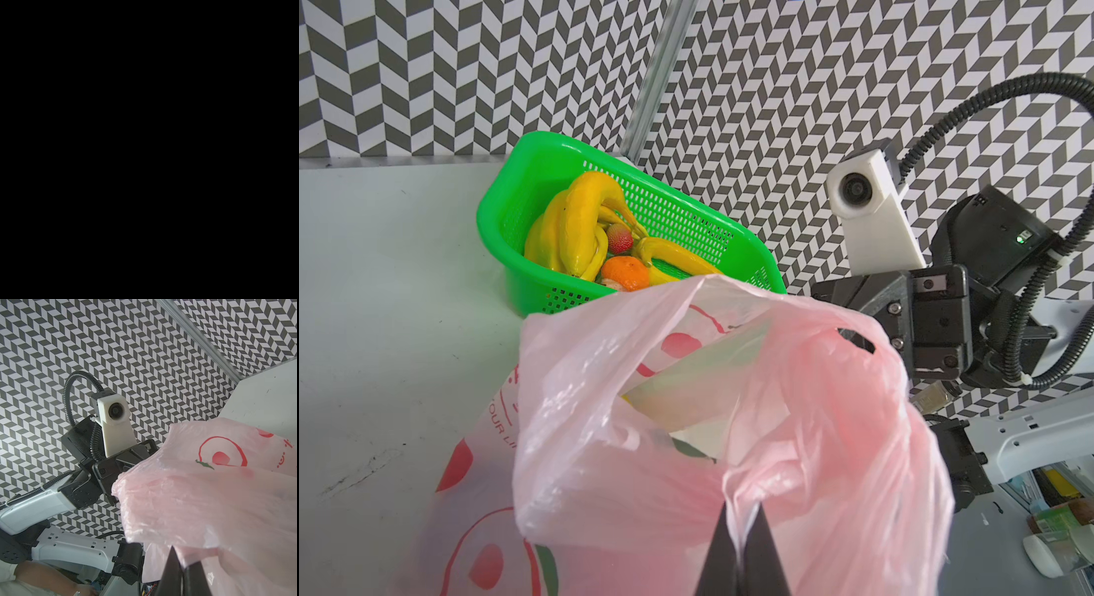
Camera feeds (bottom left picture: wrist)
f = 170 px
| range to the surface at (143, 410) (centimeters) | 75.1 |
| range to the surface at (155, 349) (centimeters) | 71.7 |
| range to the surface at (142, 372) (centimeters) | 72.7 |
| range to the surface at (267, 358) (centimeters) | 53.7 |
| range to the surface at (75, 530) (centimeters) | 77.4 |
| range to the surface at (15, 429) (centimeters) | 71.1 |
